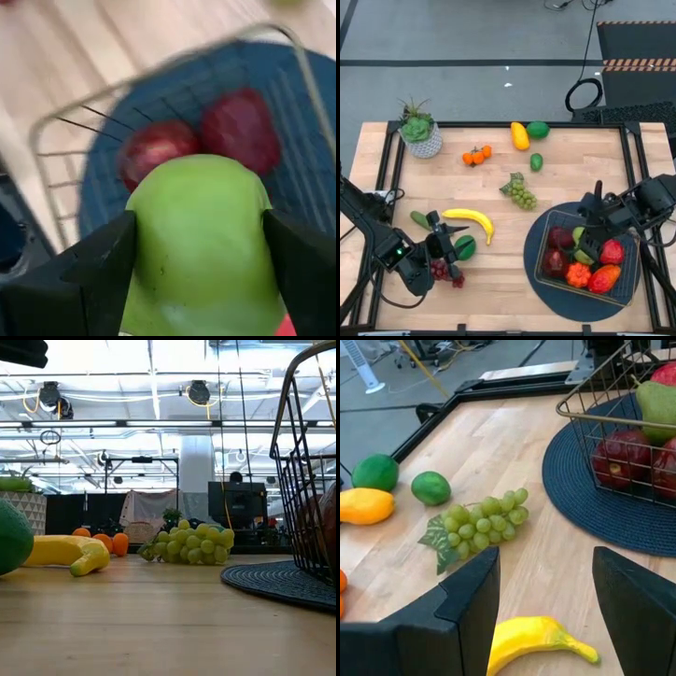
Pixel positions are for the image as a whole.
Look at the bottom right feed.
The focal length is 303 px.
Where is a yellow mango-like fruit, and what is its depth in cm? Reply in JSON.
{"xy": [359, 506], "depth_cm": 46.3}
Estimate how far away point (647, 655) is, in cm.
6.9
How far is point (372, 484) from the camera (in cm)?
50.6
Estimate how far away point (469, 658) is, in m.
0.068
